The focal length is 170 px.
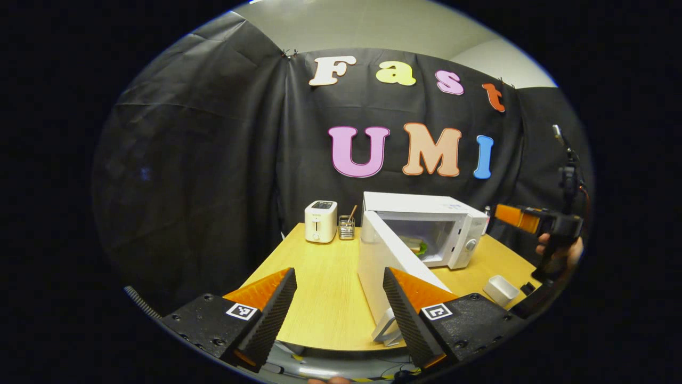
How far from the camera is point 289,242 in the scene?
2.120 feet

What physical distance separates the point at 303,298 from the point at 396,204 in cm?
39.5

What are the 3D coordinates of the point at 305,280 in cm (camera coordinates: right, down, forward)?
(-10.3, 27.5, 42.9)

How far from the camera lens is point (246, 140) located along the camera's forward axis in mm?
614

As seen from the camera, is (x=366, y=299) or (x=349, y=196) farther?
(x=349, y=196)

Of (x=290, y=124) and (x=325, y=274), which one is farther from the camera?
(x=290, y=124)

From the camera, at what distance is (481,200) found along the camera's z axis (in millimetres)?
774

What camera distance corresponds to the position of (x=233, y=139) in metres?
0.54

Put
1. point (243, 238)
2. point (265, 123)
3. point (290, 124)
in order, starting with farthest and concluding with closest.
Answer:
point (290, 124) → point (265, 123) → point (243, 238)

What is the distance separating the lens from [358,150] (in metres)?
0.82

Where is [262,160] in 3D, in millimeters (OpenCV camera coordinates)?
(-378, -199, 744)

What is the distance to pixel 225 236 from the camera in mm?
527

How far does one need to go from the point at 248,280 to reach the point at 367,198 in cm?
47.8

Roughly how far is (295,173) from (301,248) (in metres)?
0.46

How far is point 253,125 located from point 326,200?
22.28 inches

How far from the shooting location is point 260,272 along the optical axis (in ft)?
1.43

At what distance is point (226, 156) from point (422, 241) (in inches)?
31.61

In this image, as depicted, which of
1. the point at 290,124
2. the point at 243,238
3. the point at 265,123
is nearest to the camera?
the point at 243,238

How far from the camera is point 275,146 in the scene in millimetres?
804

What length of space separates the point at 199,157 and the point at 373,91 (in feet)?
2.86

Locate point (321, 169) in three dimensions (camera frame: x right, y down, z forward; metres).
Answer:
(-0.102, -0.160, 0.866)

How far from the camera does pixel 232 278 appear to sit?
0.52 m

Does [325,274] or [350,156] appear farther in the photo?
[350,156]
